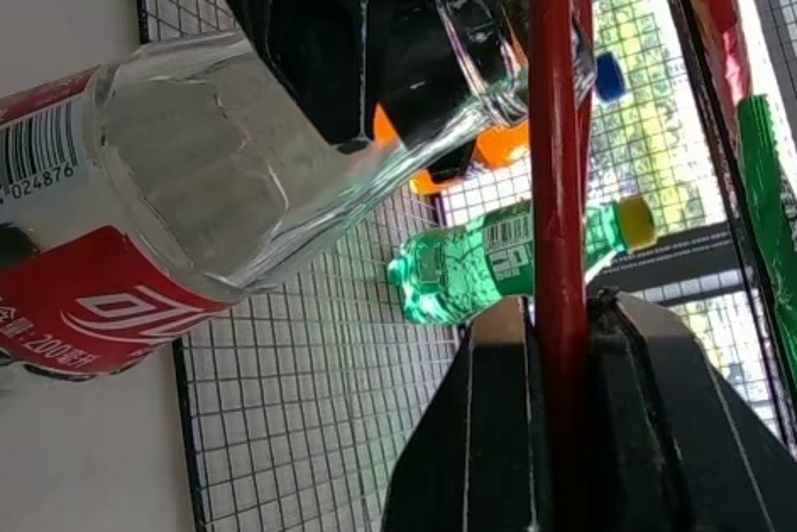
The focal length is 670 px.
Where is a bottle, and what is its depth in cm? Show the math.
Location: (146, 190)
Endpoints: (199, 38), (283, 278)
Size in the image = √((283 - 199)² + (278 - 38)²) = 254 px
Actual size ≈ 4.7 cm
Distance = focal length · actual size / size in the image = 670 · 4.7 / 254 = 12.4 cm
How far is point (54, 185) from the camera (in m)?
0.113
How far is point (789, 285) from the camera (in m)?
0.236
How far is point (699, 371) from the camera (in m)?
0.072
